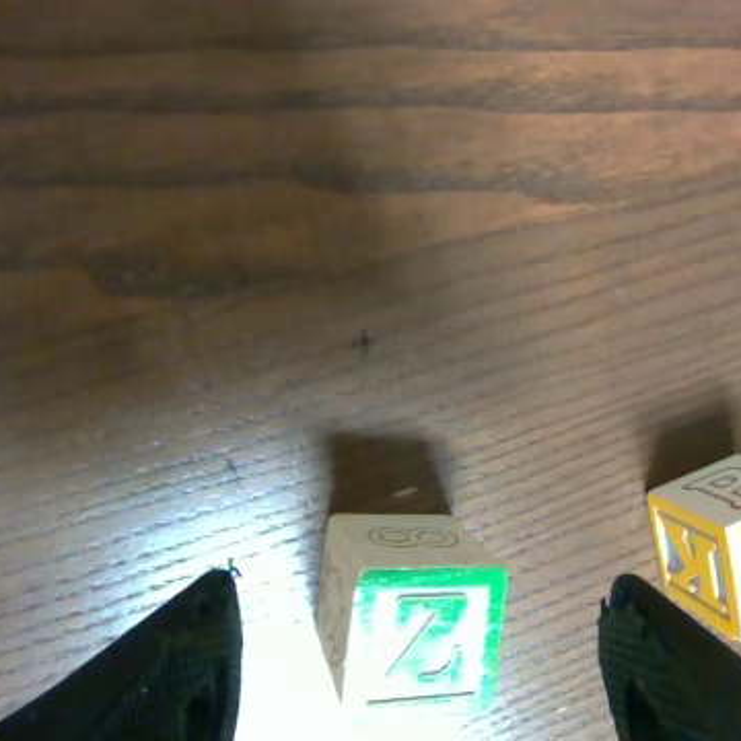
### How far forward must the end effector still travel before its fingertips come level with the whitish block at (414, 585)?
2 centimetres

